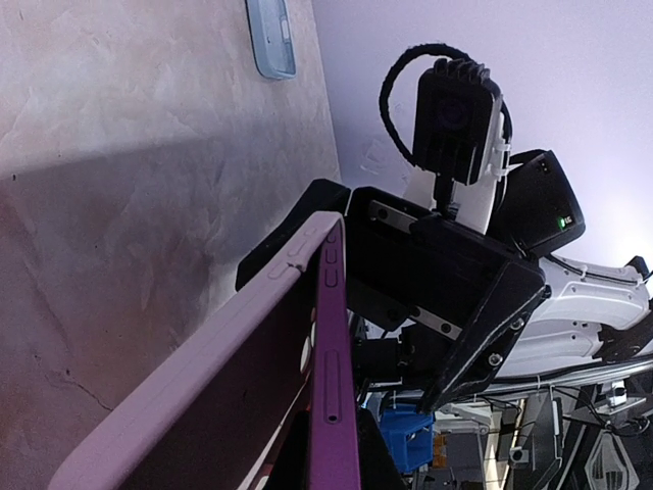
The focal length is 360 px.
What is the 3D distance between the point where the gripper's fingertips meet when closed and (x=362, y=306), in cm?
10.8

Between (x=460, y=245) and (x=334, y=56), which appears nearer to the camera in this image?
(x=460, y=245)

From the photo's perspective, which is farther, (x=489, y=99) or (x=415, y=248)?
(x=415, y=248)

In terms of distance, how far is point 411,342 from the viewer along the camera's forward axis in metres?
0.440

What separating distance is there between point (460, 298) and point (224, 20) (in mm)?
232

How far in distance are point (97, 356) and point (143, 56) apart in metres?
0.129

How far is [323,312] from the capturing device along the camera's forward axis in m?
0.086

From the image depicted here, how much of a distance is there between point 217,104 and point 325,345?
180 mm

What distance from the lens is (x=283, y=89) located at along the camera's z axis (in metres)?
0.317

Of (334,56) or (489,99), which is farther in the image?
(334,56)

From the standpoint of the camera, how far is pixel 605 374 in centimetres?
60.2

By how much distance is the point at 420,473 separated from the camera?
10.672 feet

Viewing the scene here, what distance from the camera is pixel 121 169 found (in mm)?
125

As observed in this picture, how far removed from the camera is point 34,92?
0.081 m

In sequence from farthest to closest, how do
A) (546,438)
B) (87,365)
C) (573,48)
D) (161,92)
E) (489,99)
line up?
(546,438) → (573,48) → (161,92) → (489,99) → (87,365)

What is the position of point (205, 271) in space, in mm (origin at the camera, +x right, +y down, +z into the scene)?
(-64, 13, 181)

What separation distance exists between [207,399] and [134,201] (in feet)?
0.328

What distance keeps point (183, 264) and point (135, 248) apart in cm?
3.3

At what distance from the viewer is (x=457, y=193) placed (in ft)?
0.585

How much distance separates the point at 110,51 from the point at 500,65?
1.897ft

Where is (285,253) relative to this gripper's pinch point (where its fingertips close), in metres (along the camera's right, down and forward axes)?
(-0.014, -0.048, 0.016)

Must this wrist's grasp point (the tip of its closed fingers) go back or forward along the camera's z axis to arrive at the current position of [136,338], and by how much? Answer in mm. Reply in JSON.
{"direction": "forward", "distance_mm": 31}

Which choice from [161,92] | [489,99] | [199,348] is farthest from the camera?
[161,92]

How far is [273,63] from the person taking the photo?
0.271 metres

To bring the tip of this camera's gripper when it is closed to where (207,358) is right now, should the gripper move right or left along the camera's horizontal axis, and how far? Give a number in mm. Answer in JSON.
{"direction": "left", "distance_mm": 25}

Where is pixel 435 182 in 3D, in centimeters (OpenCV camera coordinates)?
(5.5, -3.3, 17.9)

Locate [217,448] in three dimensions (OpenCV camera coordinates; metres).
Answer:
(-0.025, 0.046, 0.070)
